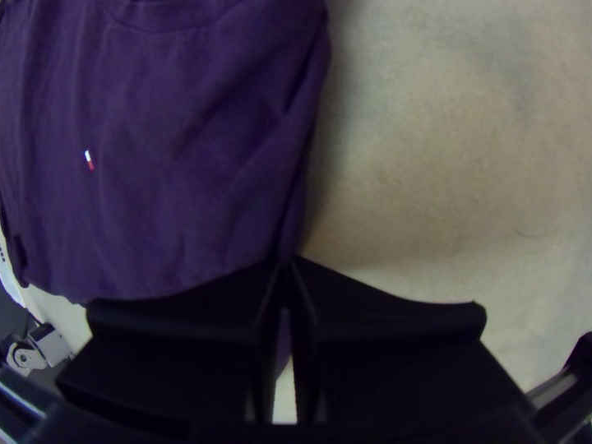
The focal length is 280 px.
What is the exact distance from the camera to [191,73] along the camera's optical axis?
93 millimetres

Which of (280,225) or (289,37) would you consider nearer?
(289,37)

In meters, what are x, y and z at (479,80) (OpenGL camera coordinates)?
(0.061, 0.044, -0.070)

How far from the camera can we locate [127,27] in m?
0.094

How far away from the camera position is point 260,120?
9.3 cm

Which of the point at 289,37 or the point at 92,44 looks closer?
the point at 289,37

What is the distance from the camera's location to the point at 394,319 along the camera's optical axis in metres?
0.043

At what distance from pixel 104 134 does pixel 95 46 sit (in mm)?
54

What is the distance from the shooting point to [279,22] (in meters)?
0.075

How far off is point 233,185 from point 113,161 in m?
0.075

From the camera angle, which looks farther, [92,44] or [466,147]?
[92,44]

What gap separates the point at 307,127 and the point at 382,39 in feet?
0.131

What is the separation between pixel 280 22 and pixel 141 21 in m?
0.072

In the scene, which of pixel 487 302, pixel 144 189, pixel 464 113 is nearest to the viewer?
pixel 464 113

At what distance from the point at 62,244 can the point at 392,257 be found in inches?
9.56

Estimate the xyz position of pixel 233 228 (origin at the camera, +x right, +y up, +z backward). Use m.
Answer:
(-0.025, -0.003, -0.110)

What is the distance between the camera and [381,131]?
3.42 inches

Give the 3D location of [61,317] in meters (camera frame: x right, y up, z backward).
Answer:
(-0.340, -0.156, -0.291)

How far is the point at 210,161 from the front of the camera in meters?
0.104

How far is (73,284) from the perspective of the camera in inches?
7.39

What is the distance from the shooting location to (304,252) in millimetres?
112

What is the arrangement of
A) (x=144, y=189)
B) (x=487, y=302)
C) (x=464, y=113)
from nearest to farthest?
(x=464, y=113) → (x=487, y=302) → (x=144, y=189)
